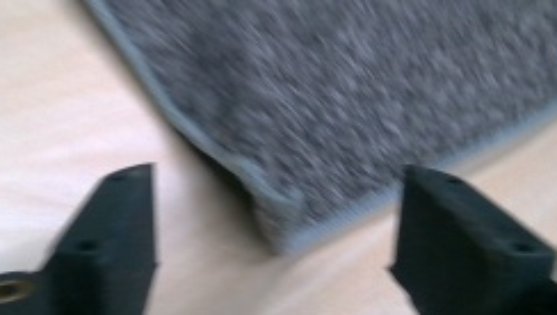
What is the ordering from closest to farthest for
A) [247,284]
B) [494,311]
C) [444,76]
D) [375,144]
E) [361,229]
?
[494,311] < [247,284] < [361,229] < [375,144] < [444,76]

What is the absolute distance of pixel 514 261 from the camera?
72mm

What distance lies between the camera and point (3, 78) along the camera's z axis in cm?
15.3

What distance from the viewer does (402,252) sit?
0.101 meters

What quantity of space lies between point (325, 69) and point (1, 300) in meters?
0.167

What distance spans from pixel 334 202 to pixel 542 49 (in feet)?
0.558

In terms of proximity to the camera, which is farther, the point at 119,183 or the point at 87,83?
the point at 87,83

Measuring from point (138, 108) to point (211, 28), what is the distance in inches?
2.07

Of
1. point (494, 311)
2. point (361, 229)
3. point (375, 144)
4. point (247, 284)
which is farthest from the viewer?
point (375, 144)

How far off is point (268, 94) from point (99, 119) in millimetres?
64

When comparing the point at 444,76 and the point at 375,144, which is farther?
the point at 444,76

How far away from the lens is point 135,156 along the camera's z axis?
0.509 ft

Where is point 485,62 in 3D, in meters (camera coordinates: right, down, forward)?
(0.099, -0.046, 0.250)

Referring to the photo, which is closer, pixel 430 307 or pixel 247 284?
pixel 430 307

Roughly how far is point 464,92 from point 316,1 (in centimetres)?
7.9

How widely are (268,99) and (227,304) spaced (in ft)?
0.269

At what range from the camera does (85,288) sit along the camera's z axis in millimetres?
67

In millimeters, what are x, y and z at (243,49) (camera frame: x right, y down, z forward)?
(-15, -43, 199)

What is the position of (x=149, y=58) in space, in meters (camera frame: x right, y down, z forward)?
(-0.048, -0.036, 0.180)

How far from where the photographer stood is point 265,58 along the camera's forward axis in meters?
0.201

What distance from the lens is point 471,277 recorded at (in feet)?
0.257

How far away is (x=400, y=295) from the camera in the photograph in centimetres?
16.2

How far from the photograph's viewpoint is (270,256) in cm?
15.3
